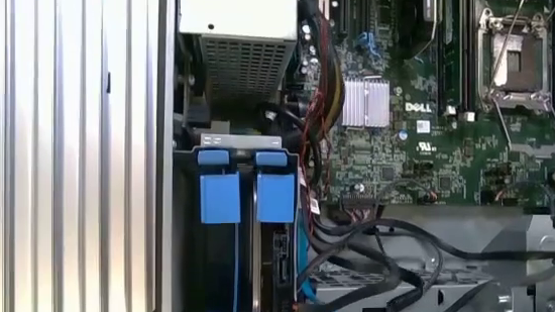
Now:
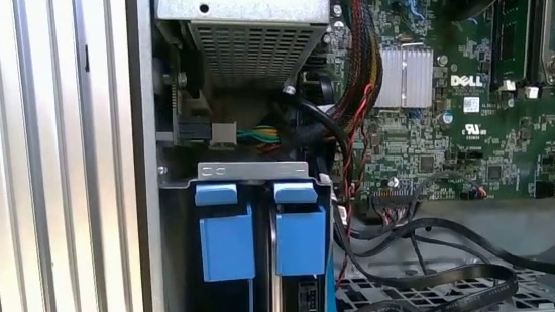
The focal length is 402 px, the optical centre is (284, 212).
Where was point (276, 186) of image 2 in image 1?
[257, 153]
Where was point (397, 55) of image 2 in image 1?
[360, 85]
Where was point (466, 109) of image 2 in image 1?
[419, 130]
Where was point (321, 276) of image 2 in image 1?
[291, 225]
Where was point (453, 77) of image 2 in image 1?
[407, 104]
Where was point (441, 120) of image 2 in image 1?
[398, 138]
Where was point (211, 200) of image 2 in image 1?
[209, 160]
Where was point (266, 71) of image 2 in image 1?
[254, 86]
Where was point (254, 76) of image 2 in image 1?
[245, 91]
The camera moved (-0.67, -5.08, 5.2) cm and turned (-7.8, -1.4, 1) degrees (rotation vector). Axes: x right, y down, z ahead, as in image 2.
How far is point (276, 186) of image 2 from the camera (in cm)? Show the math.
Match in image 1: (257, 153)
Lens distortion: small
Without the rotation = (257, 153) rotated by (7.8, 1.4, -1) degrees = (265, 96)
Disparity in y = 96 − 186 = -90 px
Pixels from centre = 96 − 212 = -116 px
Depth = (focal length × move down − pixels from centre × move ahead) ÷ disparity = (402 × (-5.08) − (-116) × 5.2) ÷ (-90) = (-2042.16 − (-603.2)) ÷ (-90) = -1438.96 ÷ (-90) = 16.0 cm
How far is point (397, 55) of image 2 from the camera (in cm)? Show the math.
Match in image 1: (360, 85)
Lens distortion: small
Without the rotation = (360, 85) rotated by (7.8, 1.4, -1) degrees = (372, 19)
Disparity in y = 19 − 55 = -36 px
Pixels from centre = 19 − 212 = -193 px
Depth = (focal length × move down − pixels from centre × move ahead) ÷ disparity = (402 × (-5.08) − (-193) × 5.2) ÷ (-36) = (-2042.16 − (-1003.6)) ÷ (-36) = -1038.56 ÷ (-36) = 28.8 cm
